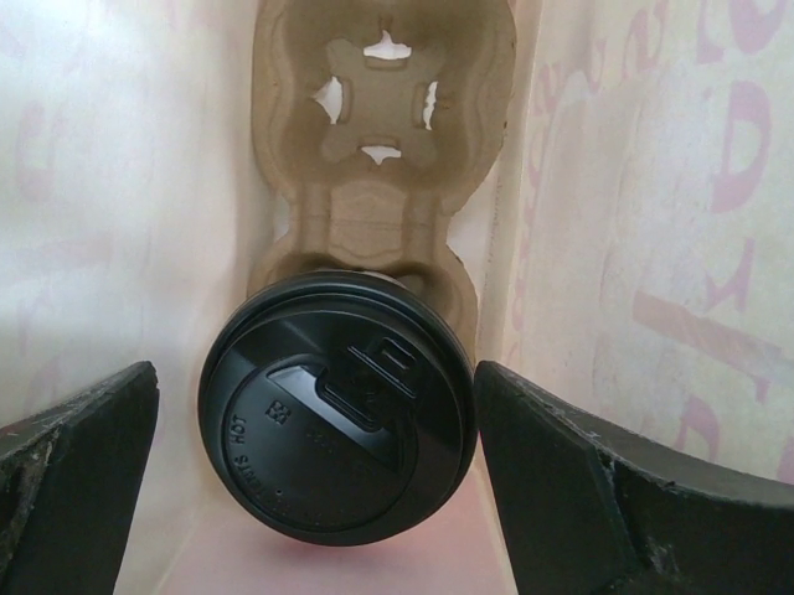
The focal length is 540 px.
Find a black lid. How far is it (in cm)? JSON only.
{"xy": [335, 389], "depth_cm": 14.3}
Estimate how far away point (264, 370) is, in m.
0.143
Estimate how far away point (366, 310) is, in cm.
14.0
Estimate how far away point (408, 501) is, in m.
0.147
